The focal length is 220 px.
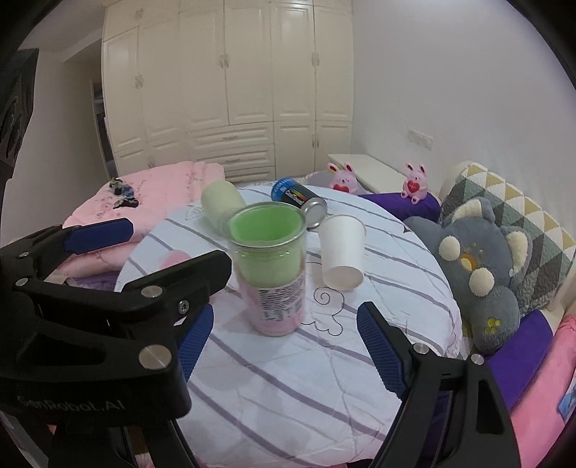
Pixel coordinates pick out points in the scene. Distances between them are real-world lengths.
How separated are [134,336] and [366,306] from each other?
3.96 inches

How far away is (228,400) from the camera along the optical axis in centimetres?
16.8

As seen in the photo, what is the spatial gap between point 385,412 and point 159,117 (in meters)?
2.217

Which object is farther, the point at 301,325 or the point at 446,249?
the point at 446,249

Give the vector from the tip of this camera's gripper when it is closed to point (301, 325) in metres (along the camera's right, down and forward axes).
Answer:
(0.020, 0.054, 0.117)

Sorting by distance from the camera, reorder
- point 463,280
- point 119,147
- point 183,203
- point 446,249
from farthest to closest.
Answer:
point 119,147 > point 183,203 > point 446,249 > point 463,280

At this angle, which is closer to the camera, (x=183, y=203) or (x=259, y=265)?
(x=259, y=265)

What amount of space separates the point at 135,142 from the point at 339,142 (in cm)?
196.8

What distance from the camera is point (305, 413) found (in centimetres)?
15.9

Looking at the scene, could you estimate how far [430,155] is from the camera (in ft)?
3.496

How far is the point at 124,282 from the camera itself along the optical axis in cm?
29.6

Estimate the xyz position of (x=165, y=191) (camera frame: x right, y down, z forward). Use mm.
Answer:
(-615, -290, 1018)

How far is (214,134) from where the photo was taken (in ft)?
5.643

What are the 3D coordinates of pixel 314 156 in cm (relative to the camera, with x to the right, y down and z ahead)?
(29.7, -88.2, 203.0)

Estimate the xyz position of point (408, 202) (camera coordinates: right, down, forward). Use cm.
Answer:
(51.1, -18.2, 79.4)

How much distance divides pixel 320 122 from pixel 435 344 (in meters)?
2.084

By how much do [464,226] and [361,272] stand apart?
2.176 feet

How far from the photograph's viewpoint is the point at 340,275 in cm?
26.6

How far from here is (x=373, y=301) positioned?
267mm

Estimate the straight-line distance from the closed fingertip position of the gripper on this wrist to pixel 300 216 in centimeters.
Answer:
8.1

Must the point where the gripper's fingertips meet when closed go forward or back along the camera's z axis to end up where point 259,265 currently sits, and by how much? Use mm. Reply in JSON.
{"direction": "forward", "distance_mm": 39}

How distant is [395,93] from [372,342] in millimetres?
1755

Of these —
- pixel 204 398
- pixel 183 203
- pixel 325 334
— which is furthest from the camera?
pixel 183 203

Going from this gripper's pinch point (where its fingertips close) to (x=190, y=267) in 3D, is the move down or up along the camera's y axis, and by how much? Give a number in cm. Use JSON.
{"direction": "up", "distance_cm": 2.9}

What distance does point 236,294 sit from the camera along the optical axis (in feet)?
0.934

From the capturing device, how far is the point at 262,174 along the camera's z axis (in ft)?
6.693

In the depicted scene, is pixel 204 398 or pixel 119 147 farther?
pixel 119 147
